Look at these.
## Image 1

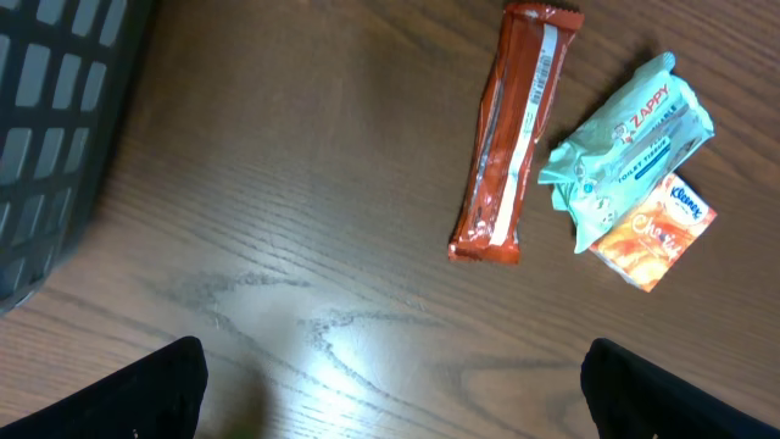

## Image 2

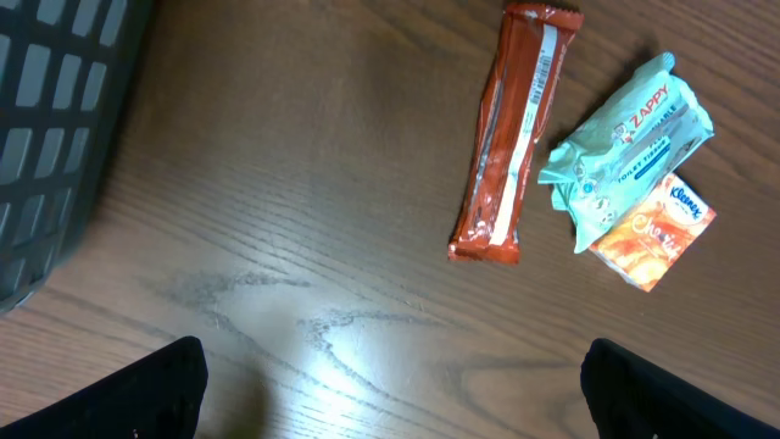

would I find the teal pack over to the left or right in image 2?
right

